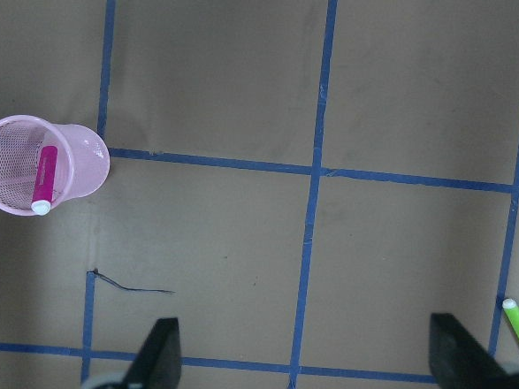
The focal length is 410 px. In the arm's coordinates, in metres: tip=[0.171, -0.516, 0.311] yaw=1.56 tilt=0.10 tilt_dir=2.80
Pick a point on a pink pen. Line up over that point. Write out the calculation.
Pink pen: at (42, 194)
Where the gripper would land: (274, 221)
Offset right in the image ≈ -0.206 m
Offset up in the image ≈ 0.044 m
Image right, in the arm's axes = (cos(yaw), sin(yaw)) = (cos(1.56), sin(1.56)) = (0.011, 1.000)
Image up, in the arm's axes = (-sin(yaw), cos(yaw)) = (-1.000, 0.011)
Move = offset right * image right + offset up * image up = -0.206 * (0.011, 1.000) + 0.044 * (-1.000, 0.011) = (-0.046, -0.206) m
Goal = tip + move = (0.171, -0.516) + (-0.046, -0.206) = (0.125, -0.722) m
Distance to move = sqrt((-0.046)^2 + (-0.206)^2) = 0.211 m
Lined up before moving (within 0.02 m)? 0.211 >= 0.02, so no
